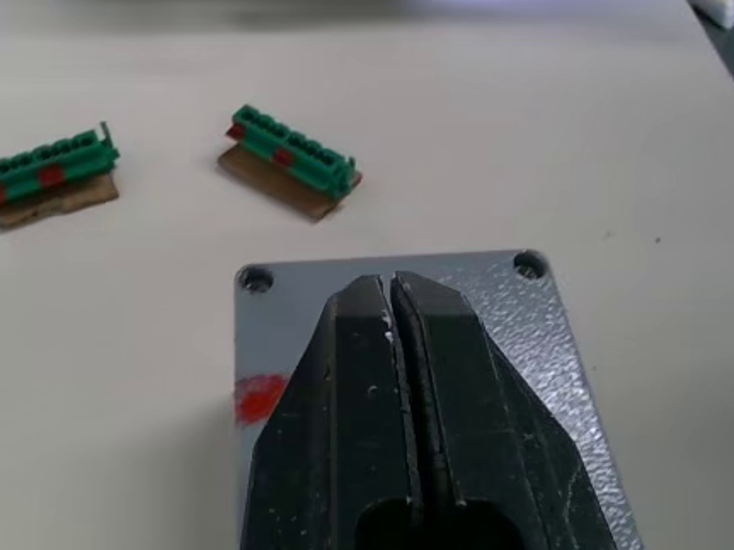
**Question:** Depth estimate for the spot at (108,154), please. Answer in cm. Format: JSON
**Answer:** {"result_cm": 20.9}

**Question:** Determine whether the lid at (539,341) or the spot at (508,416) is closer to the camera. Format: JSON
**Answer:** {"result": "spot at (508,416)"}

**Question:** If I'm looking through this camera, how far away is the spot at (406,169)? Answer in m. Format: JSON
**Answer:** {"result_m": 0.227}

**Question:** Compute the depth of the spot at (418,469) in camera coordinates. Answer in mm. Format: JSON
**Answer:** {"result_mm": 63}

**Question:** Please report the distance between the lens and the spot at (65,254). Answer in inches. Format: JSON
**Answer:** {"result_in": 7.8}

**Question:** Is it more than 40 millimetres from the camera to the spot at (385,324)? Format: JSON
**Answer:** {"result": true}

